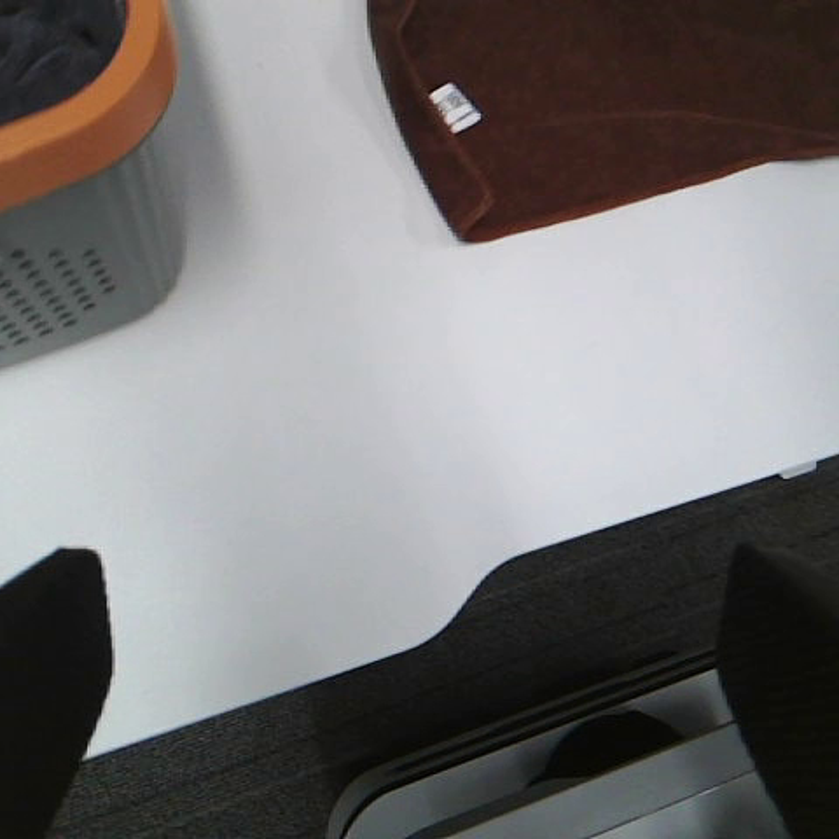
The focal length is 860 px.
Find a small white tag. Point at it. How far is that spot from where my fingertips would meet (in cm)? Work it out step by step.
Where the fingertips would meet: at (415, 607), depth ≈ 12.1 cm
Small white tag: at (460, 114), depth ≈ 47.4 cm
Forward = object depth - fingertip depth = 47.4 - 12.1 = 35.3 cm
Right of the fingertips ≈ 2.4 cm
Down from the fingertips ≈ -17.8 cm
Distance = sqrt(forward^2 + right^2 + down^2) = sqrt(35.3^2 + 2.4^2 + (-17.8)^2) = 39.6 cm
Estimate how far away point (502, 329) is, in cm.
44.7
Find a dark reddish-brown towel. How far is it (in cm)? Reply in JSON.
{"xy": [616, 104], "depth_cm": 49.1}
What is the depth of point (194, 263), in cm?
43.1
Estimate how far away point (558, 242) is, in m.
0.466
